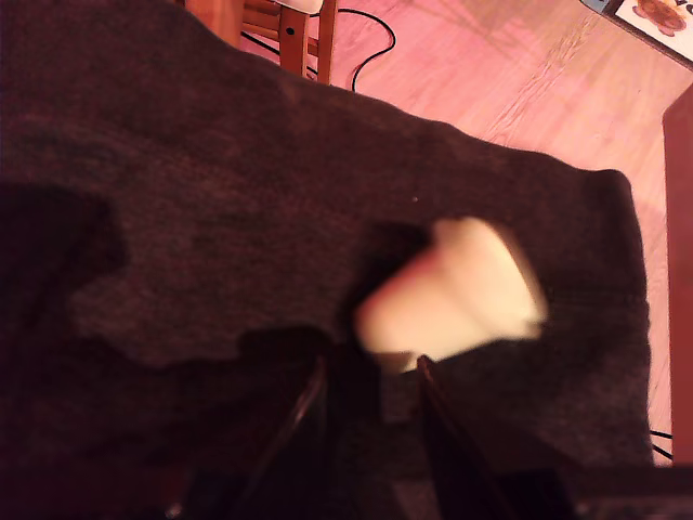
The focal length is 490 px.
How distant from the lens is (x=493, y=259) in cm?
16.1

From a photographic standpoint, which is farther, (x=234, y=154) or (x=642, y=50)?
(x=642, y=50)

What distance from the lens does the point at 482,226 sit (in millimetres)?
170

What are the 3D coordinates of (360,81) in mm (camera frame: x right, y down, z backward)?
(25, -451, -1210)

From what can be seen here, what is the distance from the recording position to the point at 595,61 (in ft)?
4.727

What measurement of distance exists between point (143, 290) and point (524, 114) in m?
1.317

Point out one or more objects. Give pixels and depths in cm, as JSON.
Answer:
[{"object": "cream capsule", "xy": [455, 294], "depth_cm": 15.2}]

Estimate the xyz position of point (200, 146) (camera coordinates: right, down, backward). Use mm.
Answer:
(-49, -39, -162)

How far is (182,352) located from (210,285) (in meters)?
0.021

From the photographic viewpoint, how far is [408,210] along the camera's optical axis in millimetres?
171

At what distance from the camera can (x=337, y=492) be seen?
5.13 inches

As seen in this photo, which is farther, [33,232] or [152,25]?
[152,25]

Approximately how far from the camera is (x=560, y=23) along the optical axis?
1.488m

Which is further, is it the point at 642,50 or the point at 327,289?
the point at 642,50

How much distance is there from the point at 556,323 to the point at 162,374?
0.120m

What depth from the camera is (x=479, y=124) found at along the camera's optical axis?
48.52 inches

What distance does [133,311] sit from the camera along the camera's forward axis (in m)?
0.138

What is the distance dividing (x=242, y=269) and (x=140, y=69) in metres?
0.080
